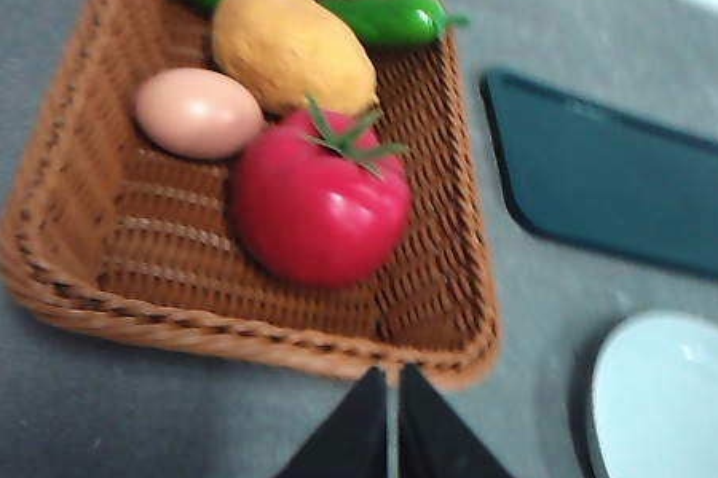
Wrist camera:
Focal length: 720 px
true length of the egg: 6.1 centimeters
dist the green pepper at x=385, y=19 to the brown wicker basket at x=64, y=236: 22.6 centimeters
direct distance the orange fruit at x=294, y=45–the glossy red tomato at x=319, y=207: 11.2 centimeters
